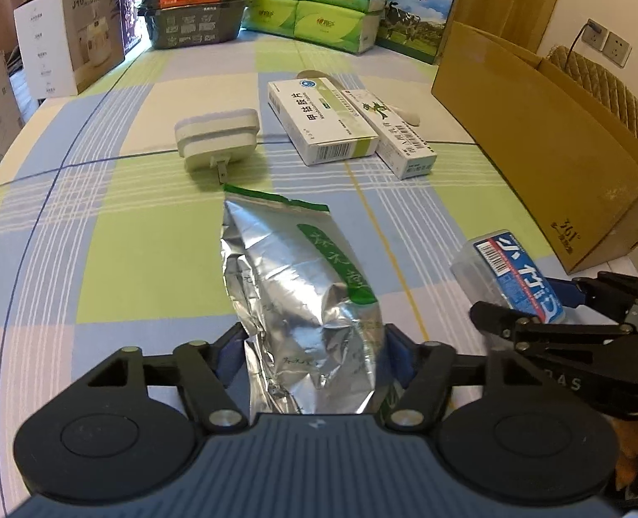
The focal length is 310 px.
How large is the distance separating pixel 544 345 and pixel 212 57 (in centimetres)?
52.6

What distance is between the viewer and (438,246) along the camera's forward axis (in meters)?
0.226

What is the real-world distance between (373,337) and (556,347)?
9.2cm

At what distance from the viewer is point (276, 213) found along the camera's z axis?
165mm

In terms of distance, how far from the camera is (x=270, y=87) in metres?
0.290

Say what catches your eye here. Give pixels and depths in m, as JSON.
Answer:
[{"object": "foil pouch", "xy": [297, 289], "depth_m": 0.132}]

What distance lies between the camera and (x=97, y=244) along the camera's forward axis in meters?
0.184

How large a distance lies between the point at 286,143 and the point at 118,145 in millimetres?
172

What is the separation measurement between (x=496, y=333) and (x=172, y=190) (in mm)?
252

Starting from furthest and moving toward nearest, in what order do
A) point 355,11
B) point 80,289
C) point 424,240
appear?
point 355,11 > point 424,240 > point 80,289

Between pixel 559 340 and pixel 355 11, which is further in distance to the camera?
pixel 355 11

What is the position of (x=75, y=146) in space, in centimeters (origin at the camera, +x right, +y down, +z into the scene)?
(-26.4, -12.1, 24.2)

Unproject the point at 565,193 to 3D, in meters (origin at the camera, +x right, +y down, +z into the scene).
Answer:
(0.233, -0.061, 0.220)

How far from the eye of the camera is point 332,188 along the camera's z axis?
24.8 centimetres

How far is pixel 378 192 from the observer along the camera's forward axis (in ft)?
0.832

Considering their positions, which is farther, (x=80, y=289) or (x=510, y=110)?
(x=510, y=110)

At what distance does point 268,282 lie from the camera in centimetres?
13.6

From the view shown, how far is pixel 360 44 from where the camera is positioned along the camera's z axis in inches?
17.30
